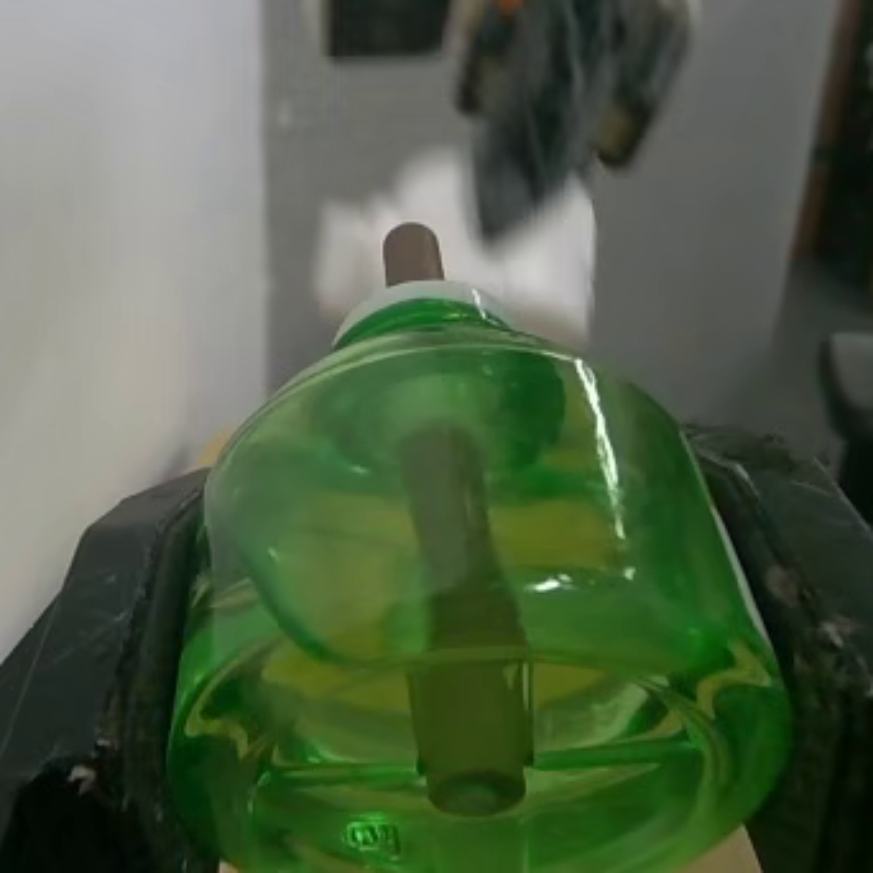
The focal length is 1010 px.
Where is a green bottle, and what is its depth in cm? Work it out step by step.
Pixel: (481, 685)
Edges: (204, 568), (770, 649)
Size in the image = sqrt((770 - 204)**2 + (649 - 568)**2) = 572 px
Real size ~ 4.0 cm
Distance from the camera = focal length * real size / size in the image = 1010 * 4.0 / 572 = 7.1 cm
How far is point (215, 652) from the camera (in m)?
0.07
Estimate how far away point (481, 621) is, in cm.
6.5
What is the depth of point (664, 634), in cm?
6.6
